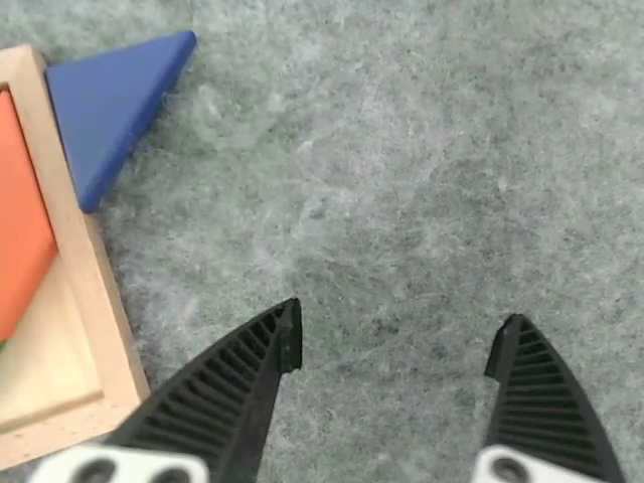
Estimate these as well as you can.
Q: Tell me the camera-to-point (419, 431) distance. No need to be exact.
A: 153 mm from the camera.
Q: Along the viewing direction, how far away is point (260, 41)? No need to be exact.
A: 163 mm from the camera.
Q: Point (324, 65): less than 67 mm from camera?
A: no
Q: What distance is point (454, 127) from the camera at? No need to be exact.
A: I'd say 164 mm.
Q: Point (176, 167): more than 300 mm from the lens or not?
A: no
